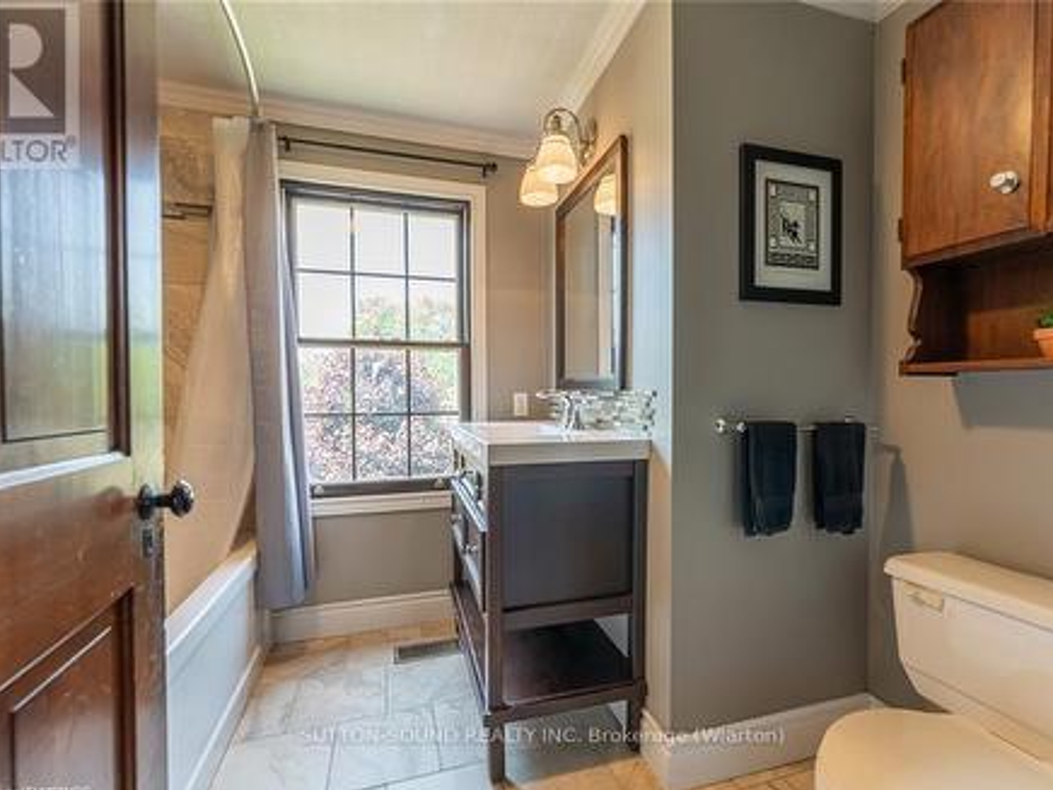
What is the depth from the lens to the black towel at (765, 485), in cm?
146.9
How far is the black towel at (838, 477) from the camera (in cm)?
154.4
